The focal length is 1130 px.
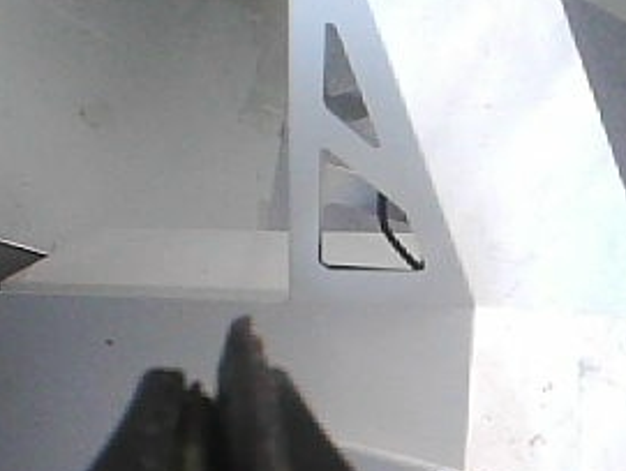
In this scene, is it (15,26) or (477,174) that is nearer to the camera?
(477,174)

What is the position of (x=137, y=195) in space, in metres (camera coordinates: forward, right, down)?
(1.240, -0.194, -0.045)

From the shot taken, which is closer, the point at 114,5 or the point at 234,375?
the point at 234,375

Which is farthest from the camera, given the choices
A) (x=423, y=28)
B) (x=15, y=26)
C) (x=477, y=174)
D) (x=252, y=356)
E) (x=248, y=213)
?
(x=248, y=213)

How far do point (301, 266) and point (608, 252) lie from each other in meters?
0.15

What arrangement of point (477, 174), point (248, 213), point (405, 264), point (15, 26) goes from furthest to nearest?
point (248, 213)
point (15, 26)
point (405, 264)
point (477, 174)

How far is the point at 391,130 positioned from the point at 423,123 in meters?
0.01

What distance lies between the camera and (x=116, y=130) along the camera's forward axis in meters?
1.24

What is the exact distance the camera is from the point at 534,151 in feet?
1.67

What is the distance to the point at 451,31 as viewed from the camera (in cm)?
46.4

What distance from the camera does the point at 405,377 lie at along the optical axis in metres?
0.55

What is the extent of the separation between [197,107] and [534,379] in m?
0.84

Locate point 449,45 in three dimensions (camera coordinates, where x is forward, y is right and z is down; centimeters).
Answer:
(46.6, 5.5, -7.8)

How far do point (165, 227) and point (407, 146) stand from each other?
2.616 feet

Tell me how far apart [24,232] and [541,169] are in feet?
2.47

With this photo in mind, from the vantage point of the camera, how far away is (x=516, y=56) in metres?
0.48

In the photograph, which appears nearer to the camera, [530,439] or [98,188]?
[530,439]

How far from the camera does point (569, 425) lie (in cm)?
54.2

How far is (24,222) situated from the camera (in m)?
1.15

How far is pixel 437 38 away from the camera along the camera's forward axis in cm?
46.2

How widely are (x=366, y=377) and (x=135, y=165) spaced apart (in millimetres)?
735

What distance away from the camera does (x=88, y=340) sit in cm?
72.6

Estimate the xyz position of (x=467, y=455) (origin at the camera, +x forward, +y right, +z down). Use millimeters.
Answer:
(512, 68, 97)
